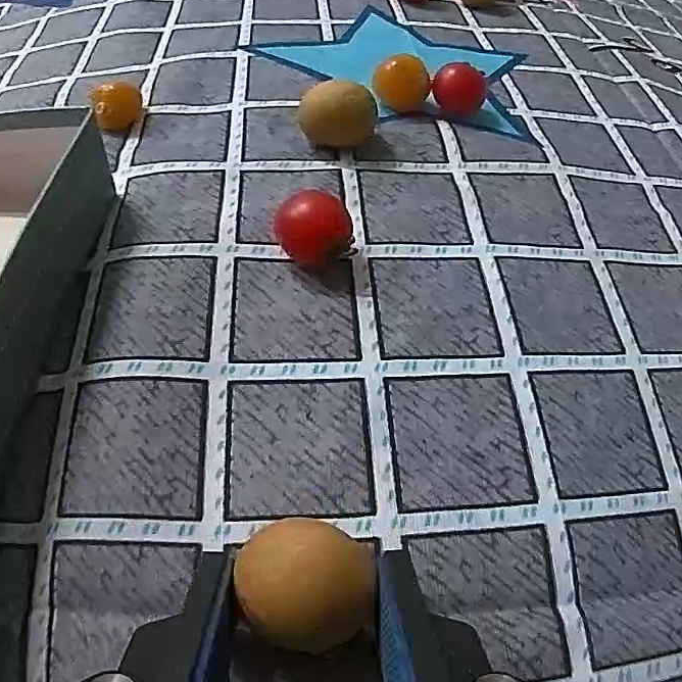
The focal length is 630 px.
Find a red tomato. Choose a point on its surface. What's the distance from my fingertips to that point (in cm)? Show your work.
Where the fingertips would meet: pixel (305, 572), depth ≈ 13.1 cm
Red tomato: pixel (312, 227), depth ≈ 16.7 cm
Ahead = object depth - fingertip depth = 16.7 - 13.1 = 3.6 cm
Right of the fingertips ≈ 0.2 cm
Down from the fingertips ≈ -8.4 cm
Distance = sqrt(ahead^2 + right^2 + down^2) = sqrt(3.6^2 + 0.2^2 + (-8.4)^2) = 9.1 cm
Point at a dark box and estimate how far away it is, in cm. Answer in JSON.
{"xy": [14, 364], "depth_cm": 14.2}
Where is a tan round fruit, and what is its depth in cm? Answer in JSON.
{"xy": [305, 586], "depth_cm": 10.6}
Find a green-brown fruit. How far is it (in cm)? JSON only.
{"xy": [338, 111], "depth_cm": 19.6}
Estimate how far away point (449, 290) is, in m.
0.176
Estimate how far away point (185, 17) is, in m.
0.277
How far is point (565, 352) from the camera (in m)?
0.165
